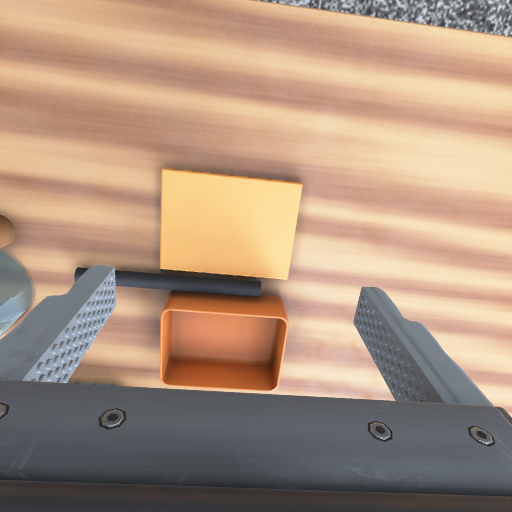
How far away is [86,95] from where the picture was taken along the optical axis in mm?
297

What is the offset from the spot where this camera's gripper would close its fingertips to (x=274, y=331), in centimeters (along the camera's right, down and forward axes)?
(2.8, 6.4, 22.3)

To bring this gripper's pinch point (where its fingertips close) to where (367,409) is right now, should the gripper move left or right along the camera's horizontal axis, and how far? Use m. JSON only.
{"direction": "right", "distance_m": 0.031}

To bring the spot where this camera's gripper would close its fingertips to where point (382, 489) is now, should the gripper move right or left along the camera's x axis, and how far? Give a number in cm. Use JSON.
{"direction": "right", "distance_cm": 2.9}

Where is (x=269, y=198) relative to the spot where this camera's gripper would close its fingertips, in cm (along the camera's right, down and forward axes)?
(2.0, -7.1, 16.4)

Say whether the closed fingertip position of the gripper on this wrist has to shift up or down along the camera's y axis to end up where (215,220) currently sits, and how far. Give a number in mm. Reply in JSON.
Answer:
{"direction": "up", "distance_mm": 52}

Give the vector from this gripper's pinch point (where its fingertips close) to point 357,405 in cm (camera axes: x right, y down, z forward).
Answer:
(2.9, 1.3, -8.8)

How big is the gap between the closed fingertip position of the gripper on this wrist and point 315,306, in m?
0.23

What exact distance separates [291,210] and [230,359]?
182 mm

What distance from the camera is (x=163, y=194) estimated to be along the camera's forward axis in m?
0.32

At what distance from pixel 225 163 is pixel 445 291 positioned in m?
0.27

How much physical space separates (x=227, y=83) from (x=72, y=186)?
0.17 meters

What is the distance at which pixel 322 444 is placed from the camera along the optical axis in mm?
64

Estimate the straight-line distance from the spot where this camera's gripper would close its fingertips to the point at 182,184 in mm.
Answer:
186

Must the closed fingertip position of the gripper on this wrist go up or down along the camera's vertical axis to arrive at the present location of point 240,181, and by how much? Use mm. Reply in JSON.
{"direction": "up", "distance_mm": 85}

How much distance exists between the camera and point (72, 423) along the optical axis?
0.206ft

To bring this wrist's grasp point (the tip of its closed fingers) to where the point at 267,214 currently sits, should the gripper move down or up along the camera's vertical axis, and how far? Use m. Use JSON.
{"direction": "up", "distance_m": 0.057}

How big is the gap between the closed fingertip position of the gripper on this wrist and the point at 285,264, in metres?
0.19

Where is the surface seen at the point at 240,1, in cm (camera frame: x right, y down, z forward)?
(-1.2, -19.9, 27.7)

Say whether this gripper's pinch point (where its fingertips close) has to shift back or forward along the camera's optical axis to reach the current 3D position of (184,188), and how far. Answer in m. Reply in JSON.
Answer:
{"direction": "forward", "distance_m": 0.158}
